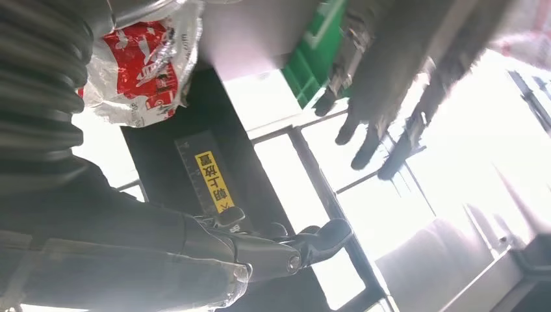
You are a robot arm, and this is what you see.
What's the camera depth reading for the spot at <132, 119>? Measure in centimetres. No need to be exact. 27 centimeters
